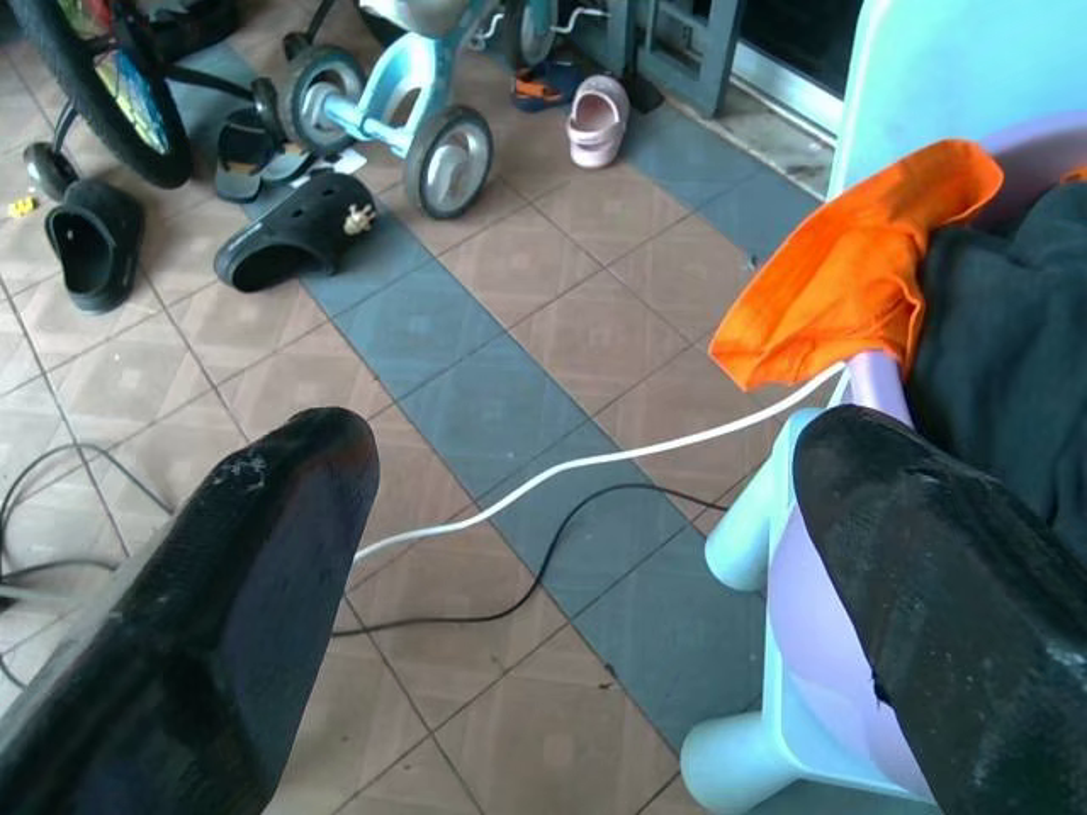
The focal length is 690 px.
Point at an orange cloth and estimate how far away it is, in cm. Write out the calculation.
Position in the image: (851, 272)
Edge pixels: (777, 384), (980, 147)
Apparent size = √((980 - 777)² + (384 - 147)²) = 312 px
Actual size ≈ 12.3 cm
Depth = focal length × actual size / apparent size = 690 × 12.3 / 312 = 27.2 cm
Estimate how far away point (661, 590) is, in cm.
83.7
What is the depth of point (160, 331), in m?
1.056
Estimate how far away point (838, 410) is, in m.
0.096
